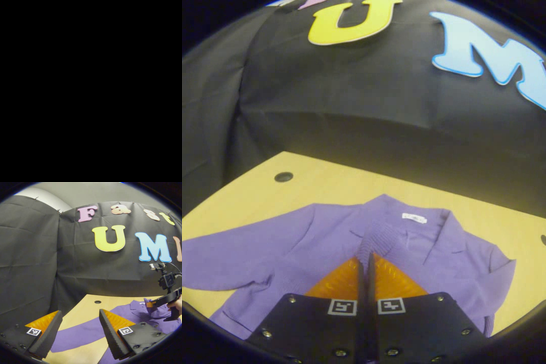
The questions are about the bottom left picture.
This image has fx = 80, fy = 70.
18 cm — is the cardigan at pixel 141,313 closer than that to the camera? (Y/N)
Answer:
N
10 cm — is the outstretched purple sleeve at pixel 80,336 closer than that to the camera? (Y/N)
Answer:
N
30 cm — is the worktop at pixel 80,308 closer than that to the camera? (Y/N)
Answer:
N
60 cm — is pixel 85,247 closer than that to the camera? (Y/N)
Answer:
N
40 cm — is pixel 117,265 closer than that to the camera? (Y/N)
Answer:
N
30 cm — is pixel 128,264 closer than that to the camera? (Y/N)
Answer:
N
